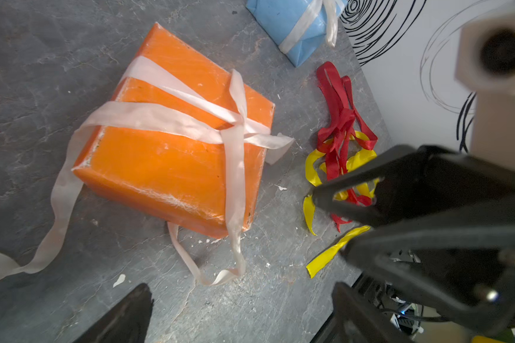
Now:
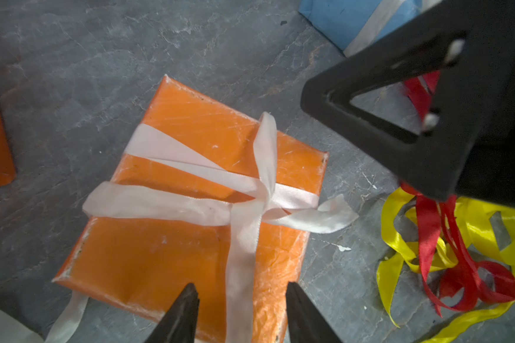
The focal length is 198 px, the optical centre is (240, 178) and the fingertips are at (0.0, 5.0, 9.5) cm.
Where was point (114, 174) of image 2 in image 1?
[120, 93]
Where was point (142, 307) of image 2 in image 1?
[154, 191]
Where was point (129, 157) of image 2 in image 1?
[133, 80]
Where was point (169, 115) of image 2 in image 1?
[163, 54]
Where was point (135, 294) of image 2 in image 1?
[148, 182]
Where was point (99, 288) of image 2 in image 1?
[117, 176]
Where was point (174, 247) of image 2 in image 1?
[174, 152]
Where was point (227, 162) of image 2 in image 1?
[209, 97]
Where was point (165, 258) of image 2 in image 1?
[168, 158]
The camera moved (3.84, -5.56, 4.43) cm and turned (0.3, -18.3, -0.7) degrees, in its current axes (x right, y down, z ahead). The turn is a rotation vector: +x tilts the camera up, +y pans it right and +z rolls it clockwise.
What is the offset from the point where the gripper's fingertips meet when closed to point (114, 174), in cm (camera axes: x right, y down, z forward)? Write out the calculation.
In image 1: (120, 93)
Lens distortion: small
Corrected for the turn = (120, 93) rotated by (-0.3, 18.3, 0.7) degrees = (196, 104)
Disparity in x = 196 − 114 = 82 px
Pixels from centre = 196 − 240 = -44 px
Depth = (focal length × move right − pixels from centre × move ahead) ÷ disparity = (198 × 3.84 − (-44) × 4.43) ÷ 82 = (760.32 − (-194.92)) ÷ 82 = 955.24 ÷ 82 = 11.6 cm
Right of the camera = (x − centre x) × depth ÷ focal length = (114 − 240) × 11.6 ÷ 198 = -7.4 cm
Down from the camera = (y − centre y) × depth ÷ focal length = (174 − 178) × 11.6 ÷ 198 = -0.2 cm
From the fingertips = (right, down, depth) − fingertips = (-7.4, -0.2, 11.6) − (0.0, 5.0, 9.5) = (-7.4, -5.2, 2.1) cm
Would the fingertips close on that exact spot? no
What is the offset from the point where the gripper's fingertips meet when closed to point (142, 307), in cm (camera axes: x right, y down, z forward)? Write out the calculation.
In image 1: (154, 191)
Lens distortion: small
Corrected for the turn = (154, 191) rotated by (-0.3, 18.3, 0.7) degrees = (222, 190)
Disparity in y = 190 − 307 = -117 px
Pixels from centre = 190 − 178 = 12 px
Depth = (focal length × move down − pixels from centre × move ahead) ÷ disparity = (198 × (-5.56) − 12 × 4.43) ÷ (-117) = (-1100.88 − 53.16) ÷ (-117) = -1154.04 ÷ (-117) = 9.9 cm
Right of the camera ≈ -4.9 cm
Down from the camera ≈ 6.0 cm
From the fingertips = (right, down, depth) − fingertips = (-4.9, 6.0, 9.9) − (0.0, 5.0, 9.5) = (-4.9, 1.0, 0.4) cm
Would the fingertips close on that exact spot? maybe
